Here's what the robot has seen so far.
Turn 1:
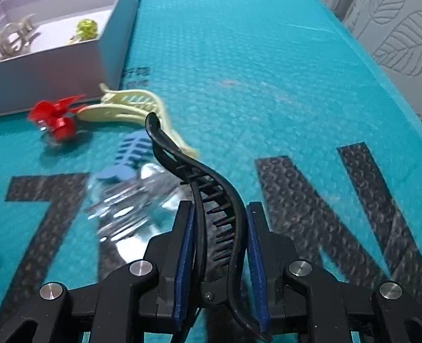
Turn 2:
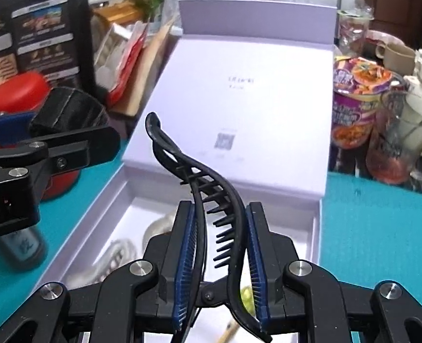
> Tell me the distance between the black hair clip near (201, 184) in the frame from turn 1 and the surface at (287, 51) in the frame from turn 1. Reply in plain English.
Roughly 216 mm in a straight line.
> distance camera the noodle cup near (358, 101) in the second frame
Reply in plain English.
The depth is 359 mm.
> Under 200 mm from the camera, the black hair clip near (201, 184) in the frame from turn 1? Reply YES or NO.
YES
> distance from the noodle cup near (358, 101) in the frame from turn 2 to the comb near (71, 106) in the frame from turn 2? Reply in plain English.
It's about 354 mm.
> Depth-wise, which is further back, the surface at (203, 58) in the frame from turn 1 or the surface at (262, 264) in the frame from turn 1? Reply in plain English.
The surface at (203, 58) in the frame from turn 1, I'd say.
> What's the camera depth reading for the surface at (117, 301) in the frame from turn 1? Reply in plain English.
That's 66 mm.
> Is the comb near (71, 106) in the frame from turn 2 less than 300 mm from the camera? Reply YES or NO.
YES
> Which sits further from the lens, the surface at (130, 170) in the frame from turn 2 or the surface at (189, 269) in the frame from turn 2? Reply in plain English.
The surface at (130, 170) in the frame from turn 2.
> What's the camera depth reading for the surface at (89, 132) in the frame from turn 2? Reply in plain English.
131 mm.
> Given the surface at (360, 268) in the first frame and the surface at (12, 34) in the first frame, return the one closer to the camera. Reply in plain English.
The surface at (360, 268) in the first frame is the nearer one.
